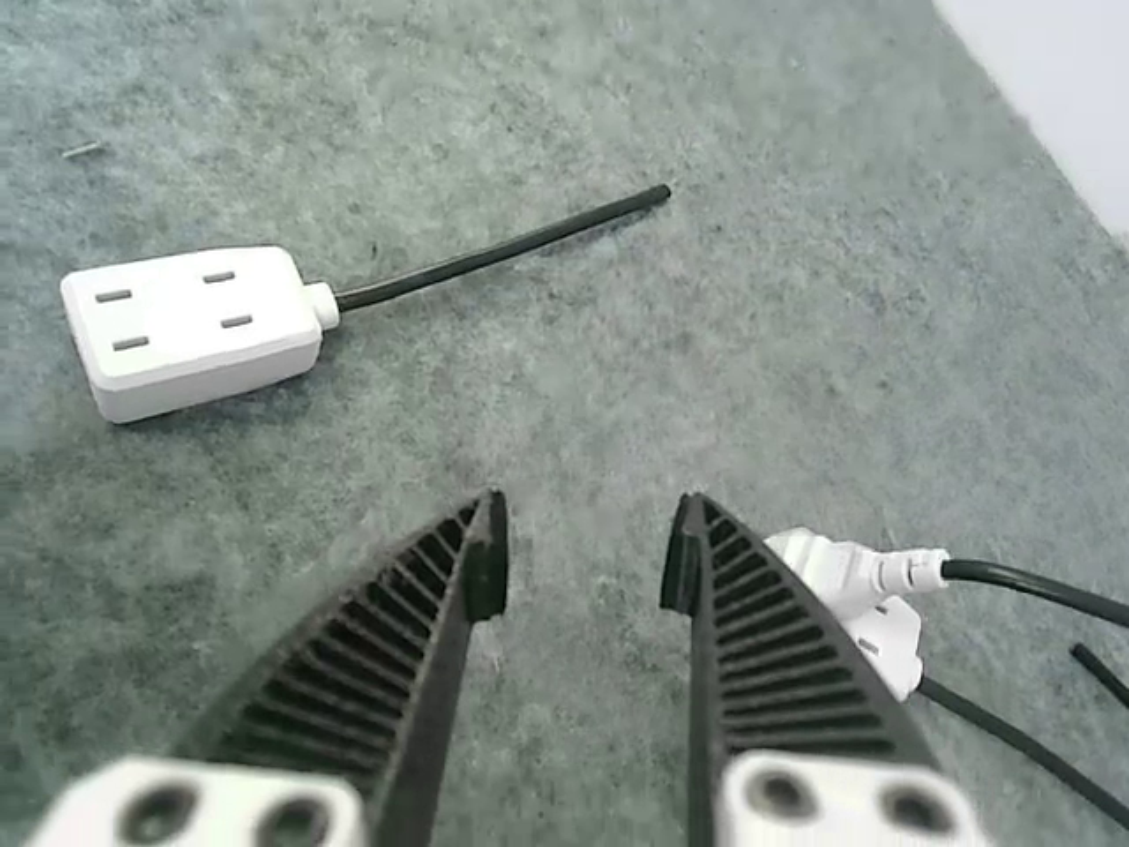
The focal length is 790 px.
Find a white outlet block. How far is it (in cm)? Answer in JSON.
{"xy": [194, 325], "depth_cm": 18.0}
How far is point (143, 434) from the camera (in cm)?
18.4
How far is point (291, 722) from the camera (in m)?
0.09
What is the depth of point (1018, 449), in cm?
30.2
